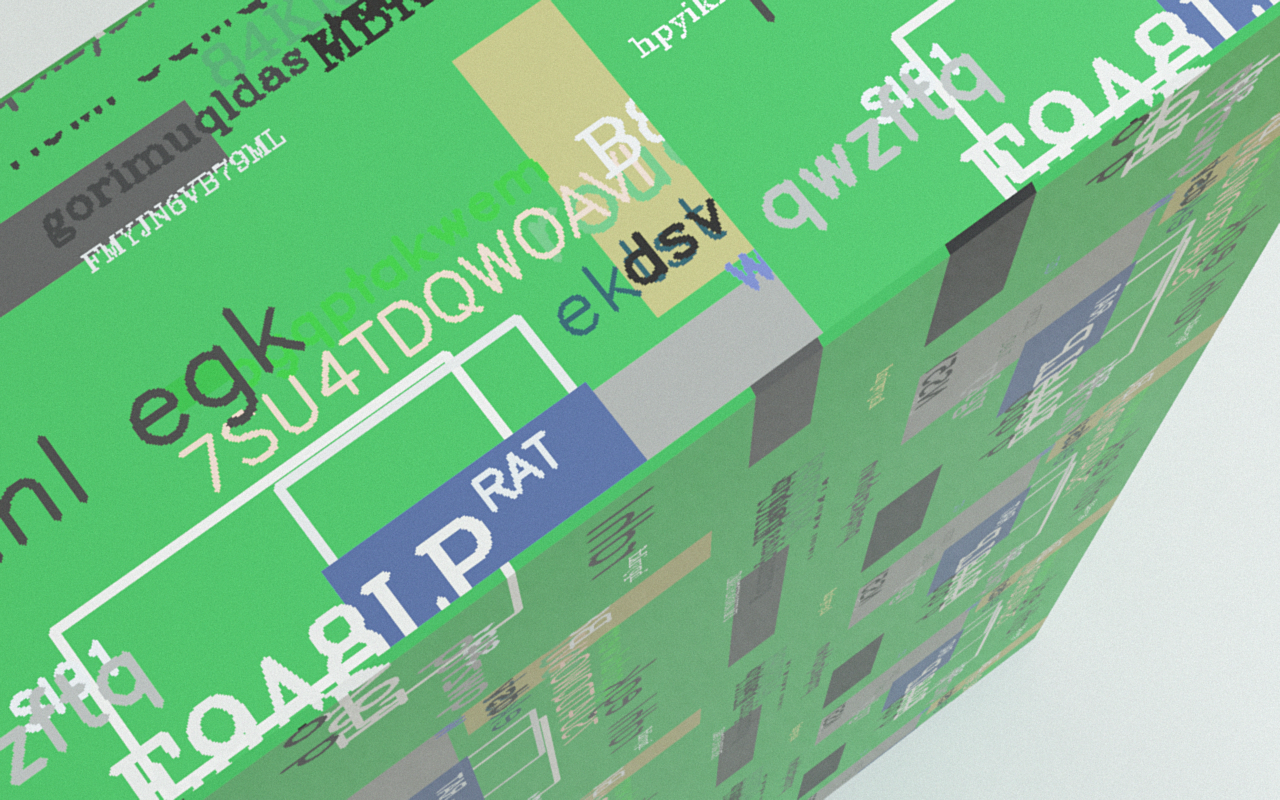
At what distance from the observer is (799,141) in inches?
8.62

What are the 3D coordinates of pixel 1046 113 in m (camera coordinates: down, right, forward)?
(-0.023, 0.033, 0.219)

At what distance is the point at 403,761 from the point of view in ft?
0.784

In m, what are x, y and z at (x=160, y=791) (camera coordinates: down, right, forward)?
(0.029, -0.036, 0.204)

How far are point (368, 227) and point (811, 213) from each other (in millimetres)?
35

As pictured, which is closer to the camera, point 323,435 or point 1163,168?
point 323,435

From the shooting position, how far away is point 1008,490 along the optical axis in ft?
1.111

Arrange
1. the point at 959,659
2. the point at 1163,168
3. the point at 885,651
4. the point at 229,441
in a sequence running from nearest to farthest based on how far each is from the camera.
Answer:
the point at 229,441 < the point at 1163,168 < the point at 885,651 < the point at 959,659

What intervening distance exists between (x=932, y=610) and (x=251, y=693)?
0.192 metres

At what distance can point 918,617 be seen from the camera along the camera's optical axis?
0.381m

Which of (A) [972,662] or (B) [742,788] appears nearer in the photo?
(B) [742,788]

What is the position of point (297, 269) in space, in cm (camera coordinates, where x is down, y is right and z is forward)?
(-1.0, -2.7, 21.6)

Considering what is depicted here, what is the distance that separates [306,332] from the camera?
21.4 centimetres

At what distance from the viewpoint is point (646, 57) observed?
8.71 inches

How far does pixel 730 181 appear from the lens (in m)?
0.218

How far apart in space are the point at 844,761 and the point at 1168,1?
26.6 cm

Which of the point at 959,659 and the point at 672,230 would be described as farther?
the point at 959,659

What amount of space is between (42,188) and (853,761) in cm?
28.8

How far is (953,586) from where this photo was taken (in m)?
0.378

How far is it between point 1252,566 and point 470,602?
1.092 ft

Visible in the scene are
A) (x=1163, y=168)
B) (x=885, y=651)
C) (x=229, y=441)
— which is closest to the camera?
(x=229, y=441)

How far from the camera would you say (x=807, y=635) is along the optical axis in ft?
1.079

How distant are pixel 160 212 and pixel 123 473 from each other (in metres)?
0.022
